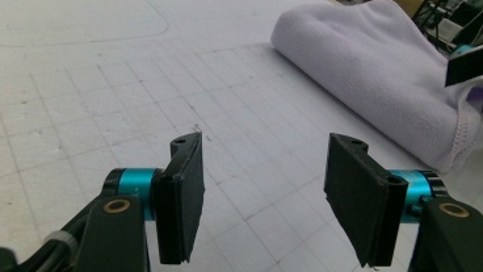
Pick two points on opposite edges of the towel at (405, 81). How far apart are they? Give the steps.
Real size ~ 17.6 cm
Endpoints: (308, 4), (477, 139)
Size in pixels = sqrt((477 - 308)**2 + (139 - 4)**2) = 216 px
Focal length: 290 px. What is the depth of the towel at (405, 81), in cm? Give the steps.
Depth = focal length * real size / size in pixels = 290 * 17.6 / 216 = 23.6 cm
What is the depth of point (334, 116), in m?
0.232
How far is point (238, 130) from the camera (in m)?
0.188
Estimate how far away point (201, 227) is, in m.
0.134
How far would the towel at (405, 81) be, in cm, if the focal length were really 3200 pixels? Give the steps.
Depth = focal length * real size / size in pixels = 3200 * 17.6 / 216 = 260.7 cm
